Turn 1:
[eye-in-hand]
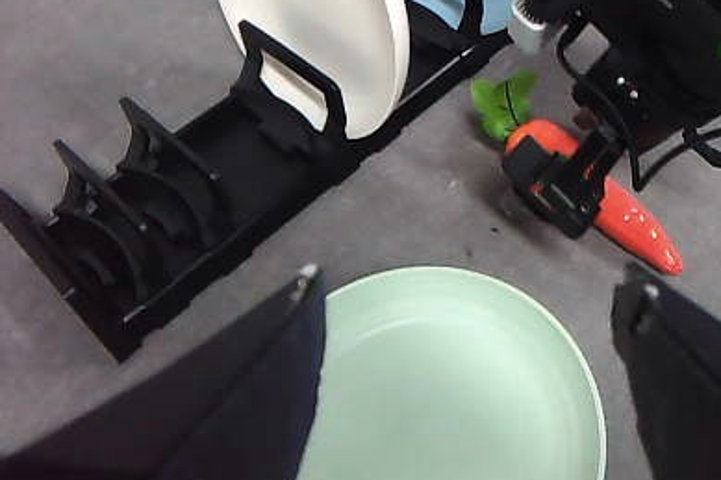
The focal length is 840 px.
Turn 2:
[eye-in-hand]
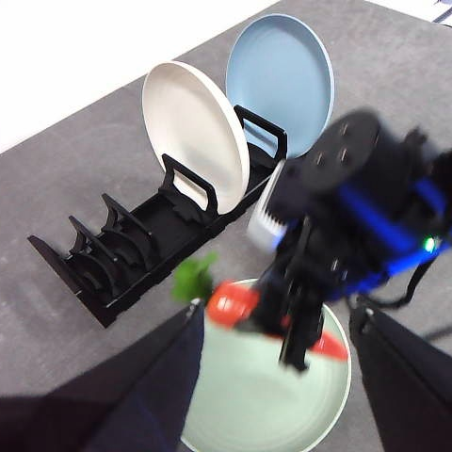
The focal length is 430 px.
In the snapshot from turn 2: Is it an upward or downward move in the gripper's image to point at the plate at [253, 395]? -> Down
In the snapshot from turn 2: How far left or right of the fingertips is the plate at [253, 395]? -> Left by 26mm
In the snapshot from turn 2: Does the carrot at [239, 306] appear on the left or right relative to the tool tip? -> Left
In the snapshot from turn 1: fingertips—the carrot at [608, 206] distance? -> About 409mm
